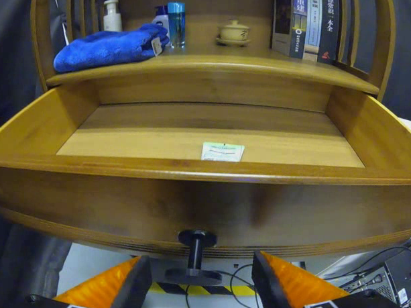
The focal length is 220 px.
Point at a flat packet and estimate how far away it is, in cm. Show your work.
Location: (223, 151)
Endpoints: (201, 151), (243, 153)
Size in the image = sqrt((243 - 201)^2 + (153 - 151)^2) = 42 px
True size ≈ 5.5 cm
Depth = focal length * true size / size in the image = 220 * 5.5 / 42 = 28.8 cm
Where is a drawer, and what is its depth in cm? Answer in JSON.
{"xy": [209, 175], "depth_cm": 11.0}
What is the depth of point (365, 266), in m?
0.640
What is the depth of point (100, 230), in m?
0.168
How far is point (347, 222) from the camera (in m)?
0.137
